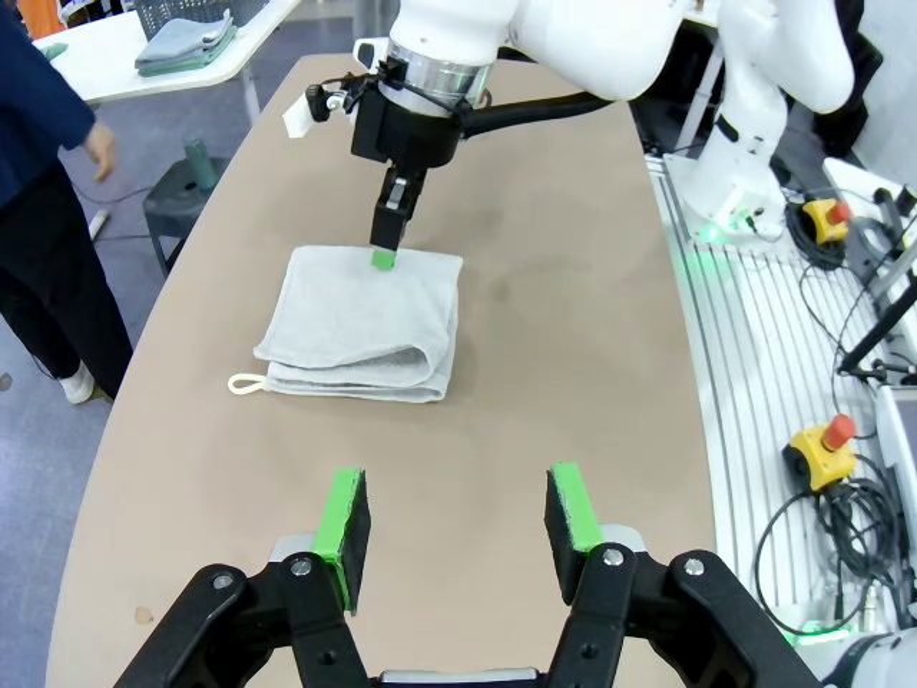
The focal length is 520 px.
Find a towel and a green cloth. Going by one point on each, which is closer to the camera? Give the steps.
Towel: at (361, 330), depth ≈ 51.4 cm
Green cloth: at (195, 63), depth ≈ 84.0 cm
Compare the depths: 51.4 < 84.0
Closer: towel
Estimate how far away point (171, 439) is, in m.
0.443
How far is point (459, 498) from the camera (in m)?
0.432
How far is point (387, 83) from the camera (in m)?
0.367
